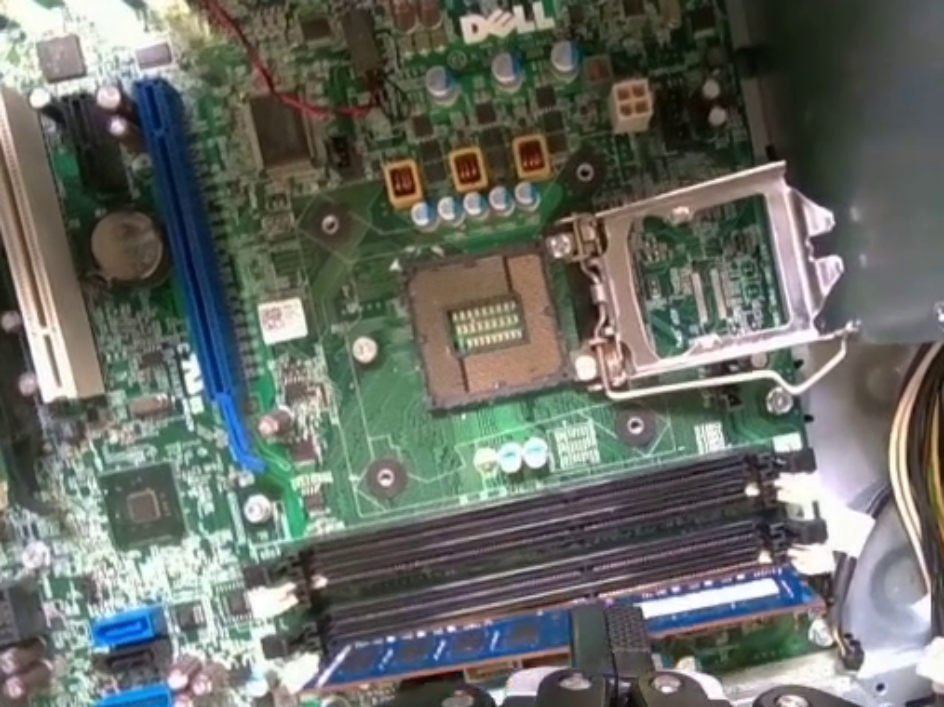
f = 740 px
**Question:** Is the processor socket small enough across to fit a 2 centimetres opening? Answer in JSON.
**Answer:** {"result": false}

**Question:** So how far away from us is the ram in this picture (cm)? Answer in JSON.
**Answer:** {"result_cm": 19.2}

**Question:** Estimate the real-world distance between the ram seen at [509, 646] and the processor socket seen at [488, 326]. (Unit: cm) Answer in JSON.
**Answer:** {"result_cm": 8.9}

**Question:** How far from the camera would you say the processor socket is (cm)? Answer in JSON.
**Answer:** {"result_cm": 21.5}

